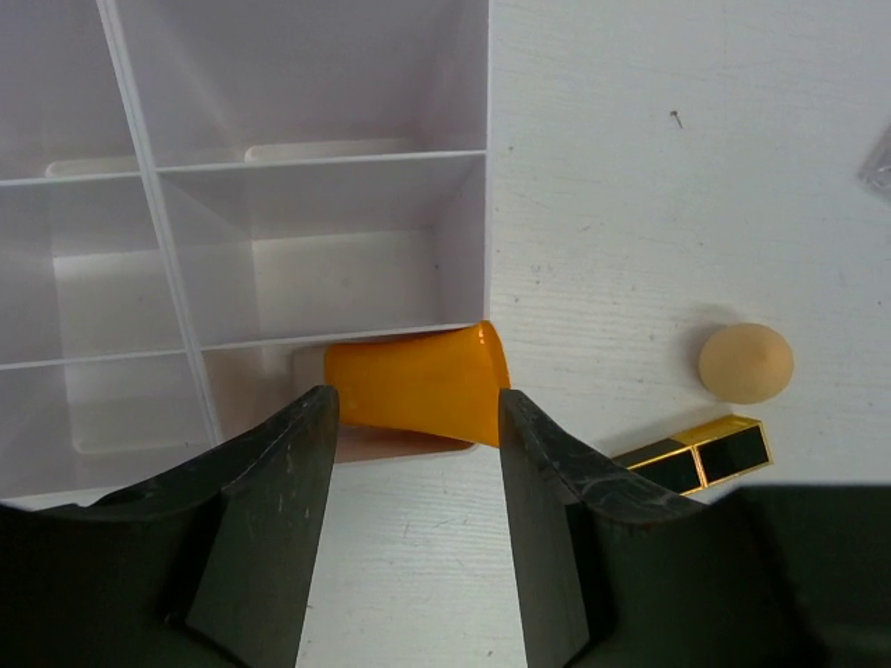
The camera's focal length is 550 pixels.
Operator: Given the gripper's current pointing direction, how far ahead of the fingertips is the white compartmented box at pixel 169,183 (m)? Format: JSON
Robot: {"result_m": 0.053}
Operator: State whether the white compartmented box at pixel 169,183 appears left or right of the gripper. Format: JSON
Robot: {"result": "left"}
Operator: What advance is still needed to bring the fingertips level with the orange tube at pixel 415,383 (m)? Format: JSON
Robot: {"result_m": 0.031}
